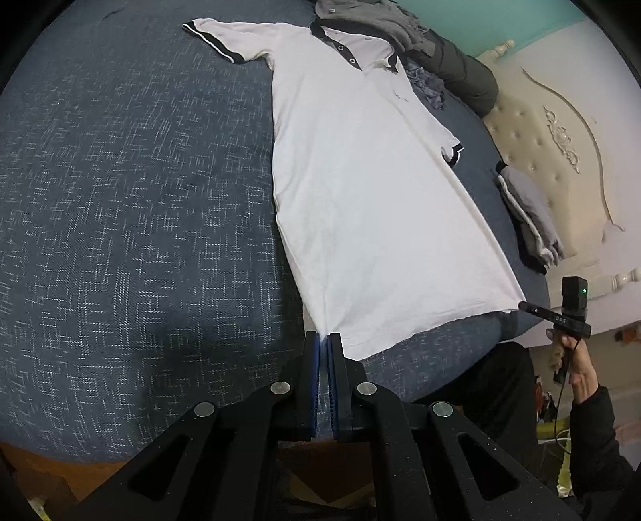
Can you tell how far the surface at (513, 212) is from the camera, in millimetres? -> Close to 675 millimetres.
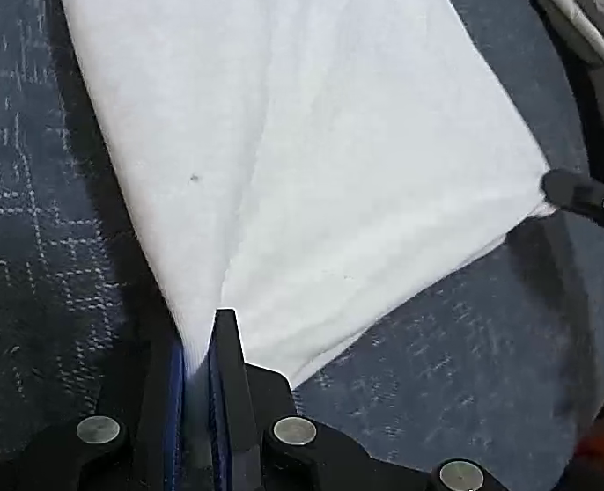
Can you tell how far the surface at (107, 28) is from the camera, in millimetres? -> Close to 133 millimetres.
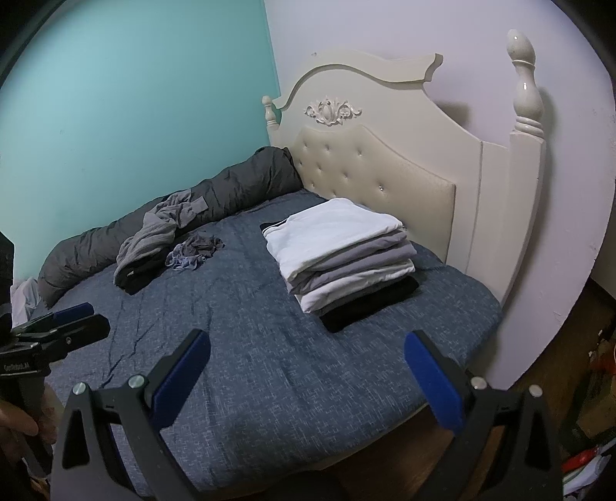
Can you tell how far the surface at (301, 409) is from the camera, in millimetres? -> Close to 343 millimetres.
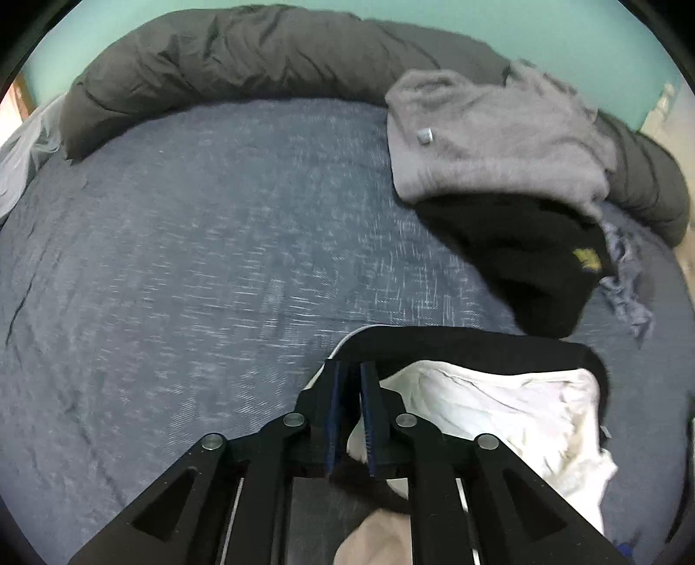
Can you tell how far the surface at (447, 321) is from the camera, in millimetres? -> Close to 187 millimetres.
